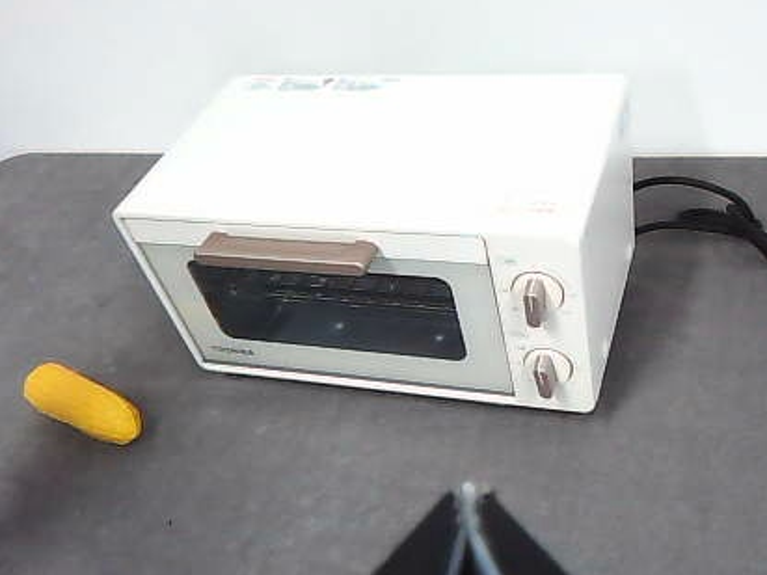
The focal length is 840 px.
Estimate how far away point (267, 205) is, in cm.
61.0
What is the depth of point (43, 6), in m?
0.972
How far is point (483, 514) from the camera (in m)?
0.121
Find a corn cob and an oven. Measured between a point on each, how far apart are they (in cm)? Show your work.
Corn cob: pixel (82, 402), depth ≈ 73.1 cm
Oven: pixel (393, 242), depth ≈ 57.8 cm
Gap across the image ≈ 30.8 cm
Depth gap = 73.1 - 57.8 = 15.3 cm
Straight-line distance = √(gap across the image² + depth gap²) = √(30.8² + 15.3²) = 34.4 cm
